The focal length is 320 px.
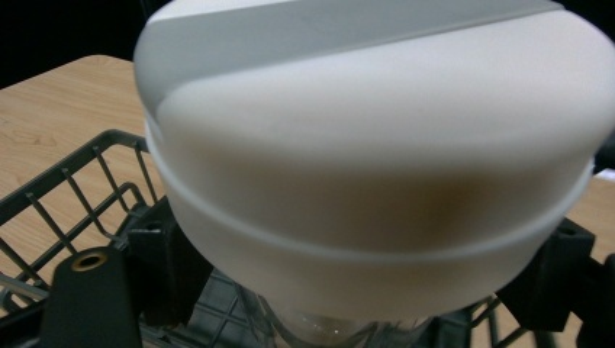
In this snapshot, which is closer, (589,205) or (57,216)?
(57,216)

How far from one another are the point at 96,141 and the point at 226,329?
5.11 inches

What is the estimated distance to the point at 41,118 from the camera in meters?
0.364

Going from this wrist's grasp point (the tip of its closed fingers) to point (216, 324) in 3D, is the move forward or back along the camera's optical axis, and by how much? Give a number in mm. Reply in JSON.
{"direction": "forward", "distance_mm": 67}

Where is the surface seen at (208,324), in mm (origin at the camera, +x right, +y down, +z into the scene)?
(-57, 86, 180)

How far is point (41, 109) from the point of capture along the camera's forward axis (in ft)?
1.240

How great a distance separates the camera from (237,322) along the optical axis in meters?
0.180

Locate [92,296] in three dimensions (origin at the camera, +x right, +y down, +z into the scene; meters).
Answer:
(-0.037, 0.021, 0.054)

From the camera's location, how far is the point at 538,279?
6.8 cm

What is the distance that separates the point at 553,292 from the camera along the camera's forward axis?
2.71 inches

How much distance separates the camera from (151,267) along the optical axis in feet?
0.225

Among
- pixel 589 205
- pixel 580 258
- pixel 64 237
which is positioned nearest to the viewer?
pixel 580 258

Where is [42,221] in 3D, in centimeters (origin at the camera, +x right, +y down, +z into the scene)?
(-21.6, 3.9, 25.6)

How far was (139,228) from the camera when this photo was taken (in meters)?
0.067

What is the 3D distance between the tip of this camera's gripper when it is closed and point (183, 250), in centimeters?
5.6

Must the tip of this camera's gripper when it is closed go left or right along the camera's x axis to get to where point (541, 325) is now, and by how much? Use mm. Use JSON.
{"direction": "right", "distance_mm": 45}

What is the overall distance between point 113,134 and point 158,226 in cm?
14.6

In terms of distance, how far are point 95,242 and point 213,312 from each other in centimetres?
12.8

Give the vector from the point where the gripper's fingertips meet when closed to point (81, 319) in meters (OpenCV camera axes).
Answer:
(-0.045, 0.017, -0.062)

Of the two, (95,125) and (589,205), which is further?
(95,125)

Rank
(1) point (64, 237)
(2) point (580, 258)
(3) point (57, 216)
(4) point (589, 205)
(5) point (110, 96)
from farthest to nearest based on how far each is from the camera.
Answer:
1. (5) point (110, 96)
2. (4) point (589, 205)
3. (3) point (57, 216)
4. (1) point (64, 237)
5. (2) point (580, 258)

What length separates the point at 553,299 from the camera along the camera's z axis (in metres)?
0.069

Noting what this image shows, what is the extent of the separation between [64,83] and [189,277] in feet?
1.605

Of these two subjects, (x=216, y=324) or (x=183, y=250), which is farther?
(x=216, y=324)

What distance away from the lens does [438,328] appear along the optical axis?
0.178m

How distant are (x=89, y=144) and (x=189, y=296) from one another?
0.142 m

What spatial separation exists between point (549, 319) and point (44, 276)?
0.286 metres
